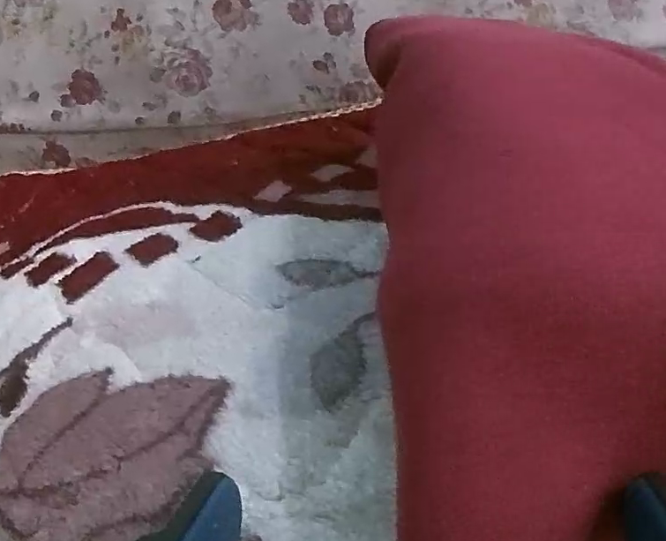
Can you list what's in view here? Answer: There is a plain reddish cloth item, a fuzzy red and white blanket with leaf shapes, a pale floral fabric, and two dark blue gripper tips.
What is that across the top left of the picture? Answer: Pale fabric with a floral print
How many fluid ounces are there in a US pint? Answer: There are 16 US fluid ounces in a US pint.
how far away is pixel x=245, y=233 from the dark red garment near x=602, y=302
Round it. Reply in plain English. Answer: Approximately 17 centimeters.
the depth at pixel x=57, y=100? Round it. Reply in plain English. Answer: Its depth is about 33 centimeters.
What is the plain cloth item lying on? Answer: A patterned fuzzy blanket
